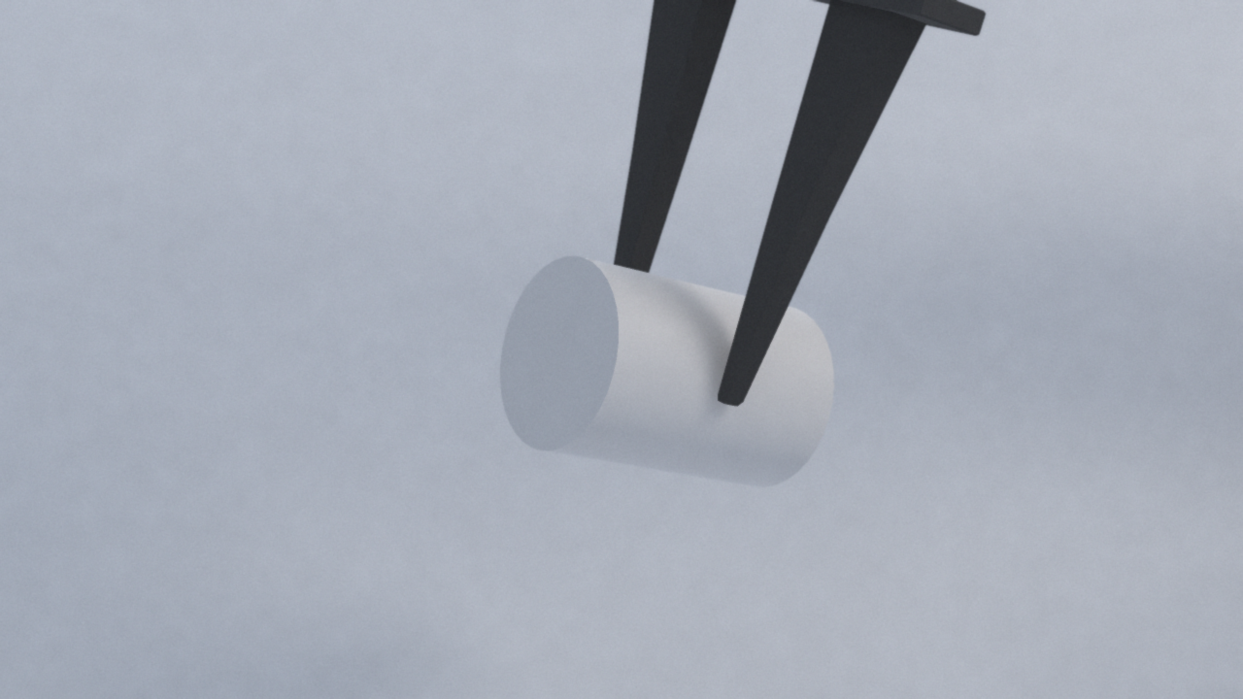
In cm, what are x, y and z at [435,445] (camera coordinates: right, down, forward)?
(-5.9, 3.0, 69.6)

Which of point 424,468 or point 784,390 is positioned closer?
point 784,390

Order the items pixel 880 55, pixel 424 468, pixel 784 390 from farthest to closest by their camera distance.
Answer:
pixel 424 468
pixel 784 390
pixel 880 55

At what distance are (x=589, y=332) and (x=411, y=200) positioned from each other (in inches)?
12.12

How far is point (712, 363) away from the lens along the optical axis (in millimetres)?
527

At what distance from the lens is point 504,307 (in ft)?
2.488

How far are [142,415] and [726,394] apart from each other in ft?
0.845

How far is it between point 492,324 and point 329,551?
0.125 meters

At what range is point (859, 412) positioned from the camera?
2.326 feet

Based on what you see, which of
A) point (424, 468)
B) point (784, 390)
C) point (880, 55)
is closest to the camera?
point (880, 55)

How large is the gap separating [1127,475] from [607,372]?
0.236 metres

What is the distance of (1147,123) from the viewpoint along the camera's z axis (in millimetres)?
857

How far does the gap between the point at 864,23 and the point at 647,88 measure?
80mm

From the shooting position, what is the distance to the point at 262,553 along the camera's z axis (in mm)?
655

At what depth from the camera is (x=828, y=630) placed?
62.6 centimetres

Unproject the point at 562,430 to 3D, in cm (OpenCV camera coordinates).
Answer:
(-1.4, 1.9, 52.2)

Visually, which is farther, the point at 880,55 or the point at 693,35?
the point at 693,35

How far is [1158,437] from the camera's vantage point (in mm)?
697

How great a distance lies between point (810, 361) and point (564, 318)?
65 millimetres

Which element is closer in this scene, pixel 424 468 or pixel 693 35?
pixel 693 35

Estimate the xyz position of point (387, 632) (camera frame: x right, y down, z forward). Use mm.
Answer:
(-66, 81, 627)

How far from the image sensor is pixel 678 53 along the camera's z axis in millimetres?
560

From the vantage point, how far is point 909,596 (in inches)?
25.10
